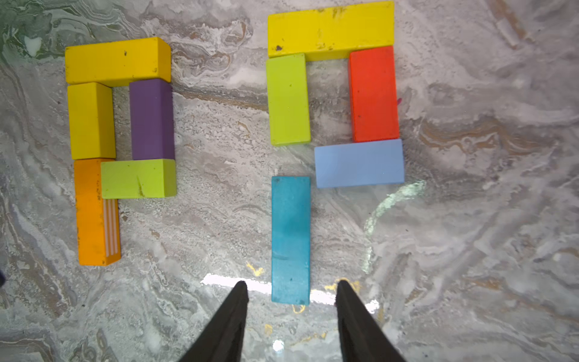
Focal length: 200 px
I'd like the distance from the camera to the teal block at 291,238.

Approx. 15 cm

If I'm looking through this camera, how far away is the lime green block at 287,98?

Approx. 15 cm

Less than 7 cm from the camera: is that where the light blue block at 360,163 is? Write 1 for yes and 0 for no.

0

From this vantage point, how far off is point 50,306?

Approx. 20 cm

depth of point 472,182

Approx. 15 cm

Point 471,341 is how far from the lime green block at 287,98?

Approx. 21 cm

